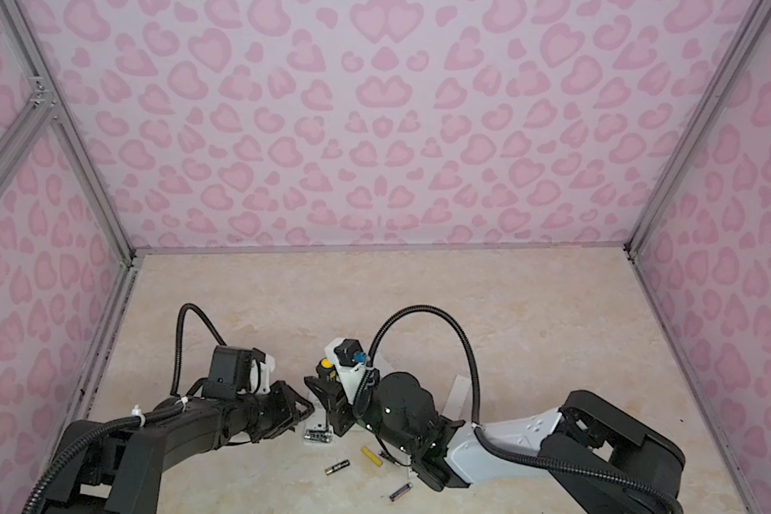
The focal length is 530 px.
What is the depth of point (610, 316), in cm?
112.2
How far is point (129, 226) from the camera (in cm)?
120.2
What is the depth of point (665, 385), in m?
1.013
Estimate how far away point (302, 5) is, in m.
0.869
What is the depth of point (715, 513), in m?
0.862
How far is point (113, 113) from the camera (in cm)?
99.5
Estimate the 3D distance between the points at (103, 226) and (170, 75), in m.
0.397
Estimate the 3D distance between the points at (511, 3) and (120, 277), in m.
0.975
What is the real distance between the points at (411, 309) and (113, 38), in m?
0.679
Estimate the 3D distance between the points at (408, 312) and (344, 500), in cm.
35.1
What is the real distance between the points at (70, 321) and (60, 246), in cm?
14.9
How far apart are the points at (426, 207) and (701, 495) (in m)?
0.729
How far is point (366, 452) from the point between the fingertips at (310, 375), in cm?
17.9
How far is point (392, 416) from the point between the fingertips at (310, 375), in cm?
20.2
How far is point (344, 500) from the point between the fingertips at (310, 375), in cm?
21.3
